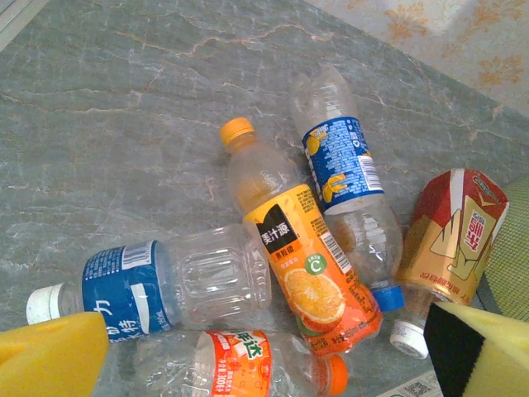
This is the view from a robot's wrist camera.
What lateral offset do the fingertips have to make up to be aligned with the blue-capped bottle at pixel (360, 219)?
a. right: 81 mm b. left: 81 mm
a

The orange-label bottle at pixel (243, 355), relative to the gripper: left side or right side?
a. left b. right
a

Determine, in the wrist camera frame, whether the TCP must shift up or down to point straight at the orange-label bottle at pixel (243, 355).
a. down b. up
a

Work out how far the gripper fingertips are from the orange-juice bottle at pixel (335, 308).
a. 70 mm b. 157 mm c. 105 mm
b

Give the along-axis distance from the fingertip plane to the blue-capped bottle at pixel (360, 219).
a. 172 mm b. 98 mm
a

Measured only along the gripper's pointing direction, how far away from the fingertips is the orange-label bottle at pixel (243, 355)?
a. 43 mm b. 270 mm c. 146 mm d. 79 mm
d

